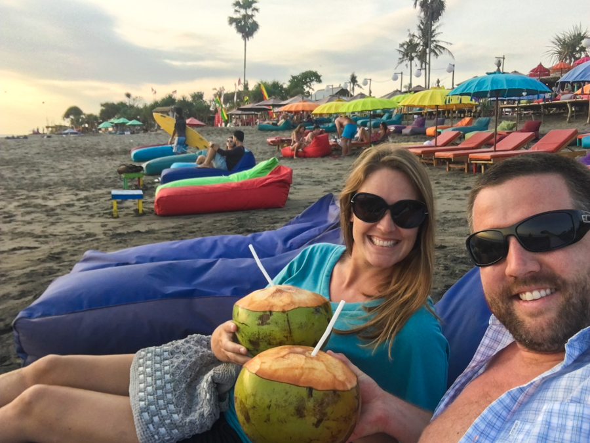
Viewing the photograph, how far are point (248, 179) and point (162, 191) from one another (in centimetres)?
147

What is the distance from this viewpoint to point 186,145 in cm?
1566

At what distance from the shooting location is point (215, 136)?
28.0m

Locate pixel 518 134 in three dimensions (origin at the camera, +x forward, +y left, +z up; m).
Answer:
(12.41, -6.21, 2.42)

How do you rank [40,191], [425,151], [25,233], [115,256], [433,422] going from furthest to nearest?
[425,151]
[40,191]
[25,233]
[115,256]
[433,422]

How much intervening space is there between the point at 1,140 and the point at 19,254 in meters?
37.8

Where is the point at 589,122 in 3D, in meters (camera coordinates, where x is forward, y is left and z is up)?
(17.30, -11.36, 3.82)

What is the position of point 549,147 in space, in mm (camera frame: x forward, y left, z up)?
(10953, -6229, 1796)

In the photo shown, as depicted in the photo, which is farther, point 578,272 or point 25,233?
point 25,233

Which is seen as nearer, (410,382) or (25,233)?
(410,382)

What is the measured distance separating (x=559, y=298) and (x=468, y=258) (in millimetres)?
3720

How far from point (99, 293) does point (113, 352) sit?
1.21 feet

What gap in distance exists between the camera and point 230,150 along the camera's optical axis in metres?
9.75

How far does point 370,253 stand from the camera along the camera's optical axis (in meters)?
1.91

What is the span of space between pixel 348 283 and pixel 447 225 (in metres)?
4.66

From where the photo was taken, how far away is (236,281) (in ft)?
9.75

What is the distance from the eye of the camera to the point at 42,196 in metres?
10.1

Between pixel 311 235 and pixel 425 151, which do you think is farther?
pixel 425 151

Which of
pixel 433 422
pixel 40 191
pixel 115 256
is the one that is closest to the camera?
pixel 433 422

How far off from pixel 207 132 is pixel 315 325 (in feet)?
99.2

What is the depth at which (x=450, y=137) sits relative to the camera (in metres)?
14.7

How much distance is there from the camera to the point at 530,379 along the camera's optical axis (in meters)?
1.29

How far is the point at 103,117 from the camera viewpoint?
230ft
